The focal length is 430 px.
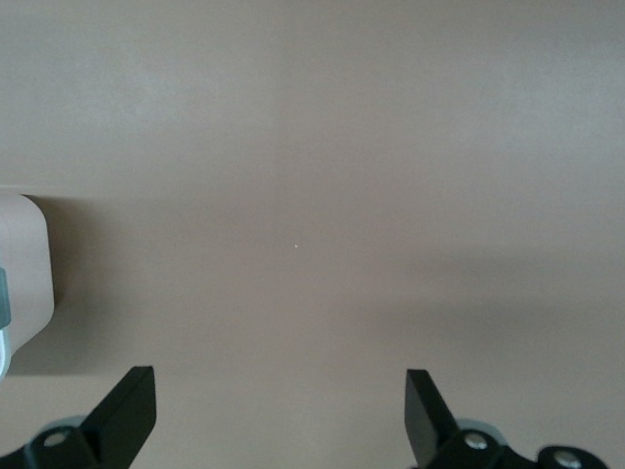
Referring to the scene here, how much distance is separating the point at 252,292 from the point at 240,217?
0.106 m

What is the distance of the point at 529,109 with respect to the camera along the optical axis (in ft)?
1.808

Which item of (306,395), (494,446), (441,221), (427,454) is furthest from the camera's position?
(306,395)

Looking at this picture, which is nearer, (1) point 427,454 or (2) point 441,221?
(1) point 427,454

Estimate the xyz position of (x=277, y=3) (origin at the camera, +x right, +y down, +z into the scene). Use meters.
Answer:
(-0.043, -0.290, 0.526)

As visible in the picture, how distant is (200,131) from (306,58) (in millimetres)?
165

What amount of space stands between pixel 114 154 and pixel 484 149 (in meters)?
0.489

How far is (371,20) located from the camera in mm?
530

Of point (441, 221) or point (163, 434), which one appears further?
point (163, 434)

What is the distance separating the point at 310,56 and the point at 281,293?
31.6 cm

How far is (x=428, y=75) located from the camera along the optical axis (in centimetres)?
54.3

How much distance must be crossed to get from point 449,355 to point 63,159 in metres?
0.595

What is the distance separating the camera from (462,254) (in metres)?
0.586

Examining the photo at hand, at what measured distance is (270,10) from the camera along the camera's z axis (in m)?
0.527

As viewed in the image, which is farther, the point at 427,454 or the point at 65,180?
the point at 65,180

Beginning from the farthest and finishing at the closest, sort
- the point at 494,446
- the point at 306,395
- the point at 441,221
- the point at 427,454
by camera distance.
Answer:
the point at 306,395, the point at 441,221, the point at 427,454, the point at 494,446

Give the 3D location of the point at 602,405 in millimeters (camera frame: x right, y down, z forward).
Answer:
(429, 253, 628)

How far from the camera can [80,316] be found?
1.959 feet

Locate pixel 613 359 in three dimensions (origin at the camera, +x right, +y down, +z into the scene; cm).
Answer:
(43.7, 18.1, 61.6)

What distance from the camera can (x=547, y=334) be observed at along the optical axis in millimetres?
608

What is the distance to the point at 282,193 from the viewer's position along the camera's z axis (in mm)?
569

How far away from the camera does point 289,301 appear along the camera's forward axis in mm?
596

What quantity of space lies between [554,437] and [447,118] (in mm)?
499
